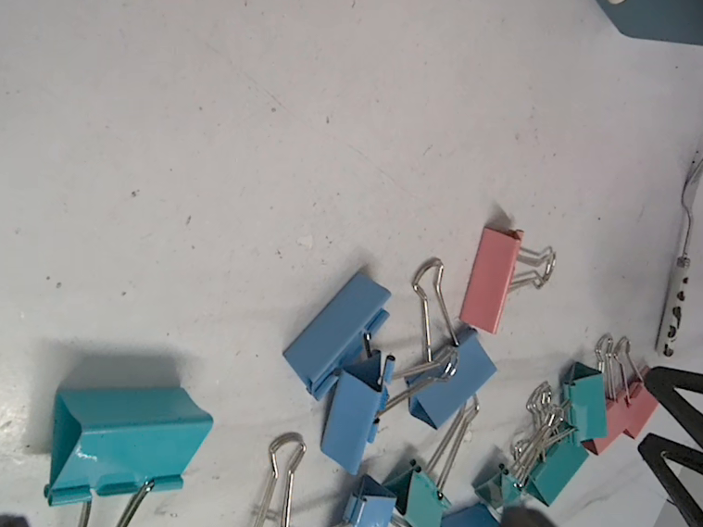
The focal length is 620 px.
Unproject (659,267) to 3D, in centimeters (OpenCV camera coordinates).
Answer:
(23.6, -0.2, 54.7)

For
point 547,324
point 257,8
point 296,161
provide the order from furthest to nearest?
1. point 547,324
2. point 296,161
3. point 257,8

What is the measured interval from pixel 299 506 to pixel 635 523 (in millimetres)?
527

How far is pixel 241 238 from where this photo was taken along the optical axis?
24.0 centimetres

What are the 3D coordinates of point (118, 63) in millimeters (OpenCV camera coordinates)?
(-73, -58, 181)

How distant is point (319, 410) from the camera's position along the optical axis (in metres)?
0.308

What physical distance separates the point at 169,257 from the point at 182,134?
0.042 m

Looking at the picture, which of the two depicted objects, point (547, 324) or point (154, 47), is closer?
point (154, 47)

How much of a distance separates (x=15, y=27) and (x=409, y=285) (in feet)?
0.720

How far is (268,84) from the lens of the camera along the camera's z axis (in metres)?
0.224

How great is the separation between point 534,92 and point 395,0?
0.121 metres

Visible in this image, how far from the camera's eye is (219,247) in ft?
0.768

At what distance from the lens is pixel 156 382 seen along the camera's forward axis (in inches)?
9.28

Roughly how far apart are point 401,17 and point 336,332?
129 mm

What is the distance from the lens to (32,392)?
0.656 feet

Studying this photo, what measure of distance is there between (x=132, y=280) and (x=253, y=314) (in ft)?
0.195

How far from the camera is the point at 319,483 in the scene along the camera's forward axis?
328 millimetres

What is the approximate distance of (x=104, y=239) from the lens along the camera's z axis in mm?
199

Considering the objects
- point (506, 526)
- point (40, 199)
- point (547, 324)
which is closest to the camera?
point (506, 526)

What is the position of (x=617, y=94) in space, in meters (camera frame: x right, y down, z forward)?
(0.158, -0.099, 0.407)

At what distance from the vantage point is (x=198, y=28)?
0.643 ft

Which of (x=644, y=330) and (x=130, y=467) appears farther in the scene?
(x=644, y=330)

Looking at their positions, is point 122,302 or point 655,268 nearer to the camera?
point 122,302
